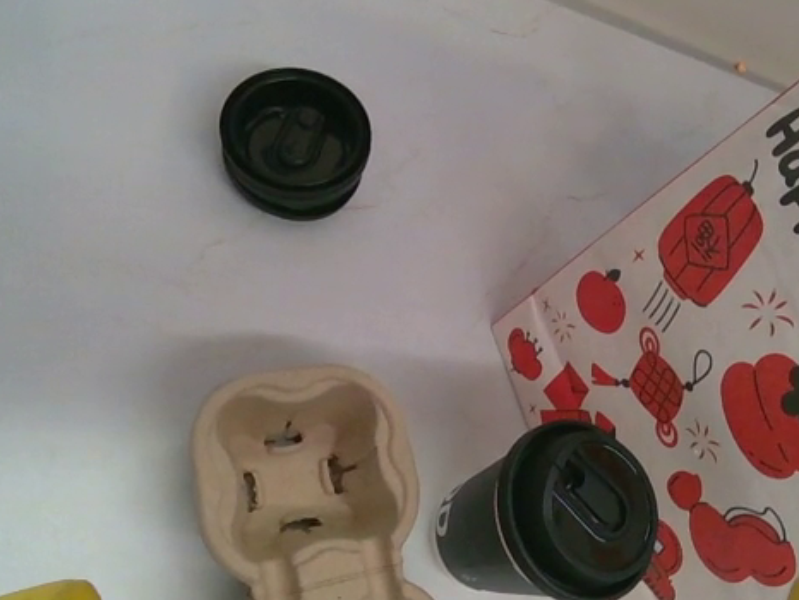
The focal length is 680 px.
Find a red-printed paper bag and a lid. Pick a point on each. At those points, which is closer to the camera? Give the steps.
Red-printed paper bag: pixel (756, 330), depth ≈ 29.9 cm
Lid: pixel (295, 127), depth ≈ 42.3 cm
Depths: 29.9 < 42.3
Closer: red-printed paper bag
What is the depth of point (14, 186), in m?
0.366
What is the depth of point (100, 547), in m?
0.325
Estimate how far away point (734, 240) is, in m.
0.301
